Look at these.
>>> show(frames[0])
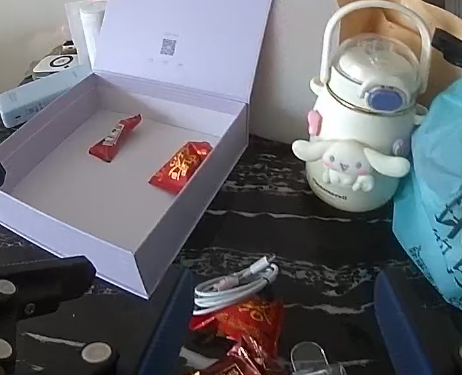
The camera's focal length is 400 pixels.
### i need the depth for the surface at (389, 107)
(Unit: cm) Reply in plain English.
Roughly 29.1 centimeters from the viewpoint.

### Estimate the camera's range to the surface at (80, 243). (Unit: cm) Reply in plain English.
Somewhere near 31.5 centimeters.

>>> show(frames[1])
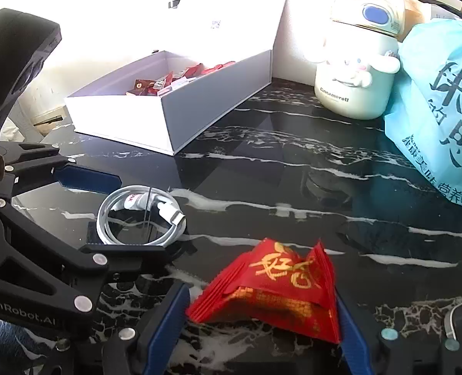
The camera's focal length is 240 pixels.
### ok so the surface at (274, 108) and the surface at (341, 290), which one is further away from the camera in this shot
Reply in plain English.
The surface at (274, 108) sits farther back.

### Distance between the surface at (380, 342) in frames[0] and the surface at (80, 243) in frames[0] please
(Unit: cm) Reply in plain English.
They're about 25.5 centimeters apart.

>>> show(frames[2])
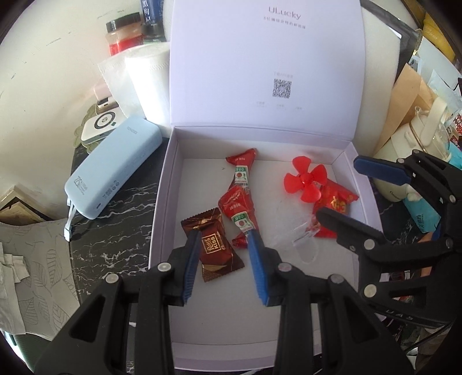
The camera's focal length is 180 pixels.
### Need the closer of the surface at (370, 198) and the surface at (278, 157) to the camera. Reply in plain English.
That would be the surface at (370, 198).

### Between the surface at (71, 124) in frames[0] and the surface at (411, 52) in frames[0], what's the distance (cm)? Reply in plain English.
Approximately 40.5 centimeters.

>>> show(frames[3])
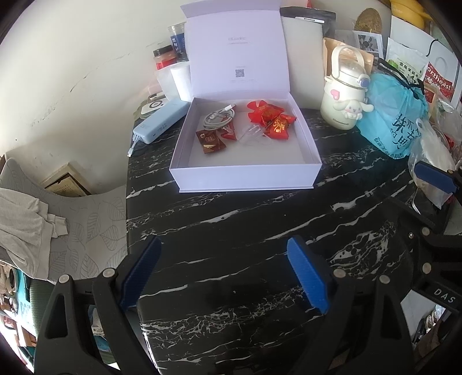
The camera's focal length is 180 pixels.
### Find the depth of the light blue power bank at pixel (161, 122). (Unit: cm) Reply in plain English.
Roughly 38.3 centimeters.

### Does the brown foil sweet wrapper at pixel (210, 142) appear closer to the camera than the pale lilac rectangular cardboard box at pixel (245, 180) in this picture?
No.

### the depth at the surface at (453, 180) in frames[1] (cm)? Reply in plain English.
Approximately 14.1 centimeters.

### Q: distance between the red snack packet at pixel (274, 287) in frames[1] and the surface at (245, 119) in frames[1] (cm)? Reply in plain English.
About 21.0 centimeters apart.

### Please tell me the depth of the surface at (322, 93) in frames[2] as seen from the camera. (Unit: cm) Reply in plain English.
It's 15.4 centimeters away.

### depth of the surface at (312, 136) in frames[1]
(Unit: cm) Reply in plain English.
22.9 centimeters, roughly.

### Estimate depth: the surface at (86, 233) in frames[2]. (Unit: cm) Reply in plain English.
17.0 centimeters, roughly.

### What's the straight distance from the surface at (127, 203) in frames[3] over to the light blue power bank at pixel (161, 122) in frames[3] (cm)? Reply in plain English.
It comes to 20.3 centimeters.

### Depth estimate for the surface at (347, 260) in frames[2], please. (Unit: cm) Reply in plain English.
16.6 centimeters, roughly.

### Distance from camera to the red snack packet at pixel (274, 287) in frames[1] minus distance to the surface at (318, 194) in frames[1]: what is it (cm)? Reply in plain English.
My estimate is -8.2 centimeters.

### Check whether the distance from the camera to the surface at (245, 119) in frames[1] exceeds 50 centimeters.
No.

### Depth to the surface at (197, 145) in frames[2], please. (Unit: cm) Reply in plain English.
20.1 centimeters from the camera.

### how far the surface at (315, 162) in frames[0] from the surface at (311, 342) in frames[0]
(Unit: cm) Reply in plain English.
Best guess: 16.2 centimeters.

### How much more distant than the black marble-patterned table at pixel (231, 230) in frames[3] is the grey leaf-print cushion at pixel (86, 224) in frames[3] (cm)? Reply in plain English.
35.1 centimeters behind.

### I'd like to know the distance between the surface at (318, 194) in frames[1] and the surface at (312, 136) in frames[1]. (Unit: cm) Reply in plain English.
Roughly 8.6 centimeters.

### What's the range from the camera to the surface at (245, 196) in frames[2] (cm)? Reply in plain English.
That's 18.2 centimeters.

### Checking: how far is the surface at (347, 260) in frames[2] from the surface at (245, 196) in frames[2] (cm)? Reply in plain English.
approx 15.4 centimeters

